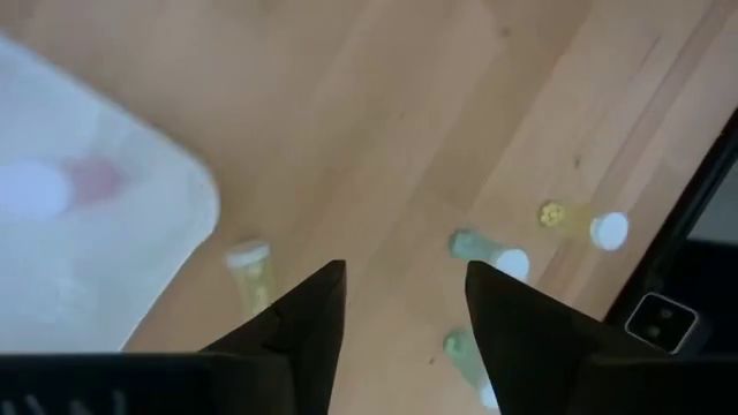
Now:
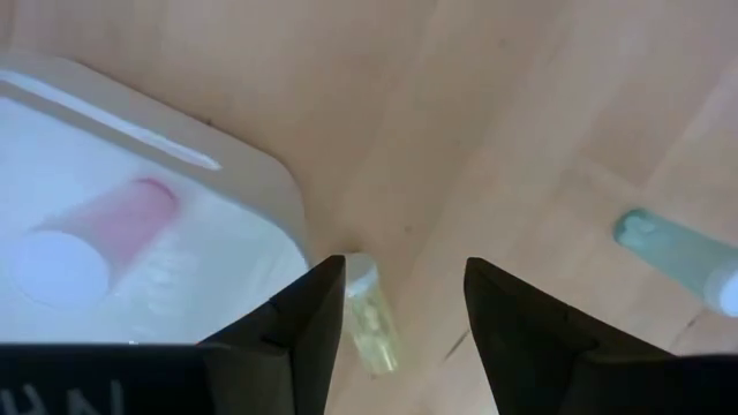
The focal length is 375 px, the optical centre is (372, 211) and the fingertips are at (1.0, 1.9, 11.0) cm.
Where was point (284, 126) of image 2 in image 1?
[213, 137]
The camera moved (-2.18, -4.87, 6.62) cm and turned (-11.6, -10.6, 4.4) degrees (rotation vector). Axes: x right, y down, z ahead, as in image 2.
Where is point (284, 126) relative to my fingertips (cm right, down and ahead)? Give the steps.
Same point in image 1: (213, 137)
Lens distortion: small
Corrected for the turn = (213, 137) rotated by (11.6, 10.6, -4.4) degrees = (275, 71)
Disparity in y = 71 - 126 = -55 px
Pixels from centre = 71 - 211 = -140 px
Depth = (focal length · move down - pixels from centre · move ahead) / disparity = (375 · (-4.87) - (-140) · 6.62) / (-55) = (-1826.25 - (-926.8)) / (-55) = -899.45 / (-55) = 16.4 cm
Right of the camera = (x - centre x) · depth / focal length = (284 - 372) · 16.4 / 375 = -3.8 cm
Down from the camera = (y - centre y) · depth / focal length = (126 - 211) · 16.4 / 375 = -3.7 cm
Offset = (right, down, depth) - fingertips = (-3.8, -3.7, 16.4) - (1.0, 1.9, 11.0) = (-4.8, -5.6, 5.4) cm
Between the fingers? no
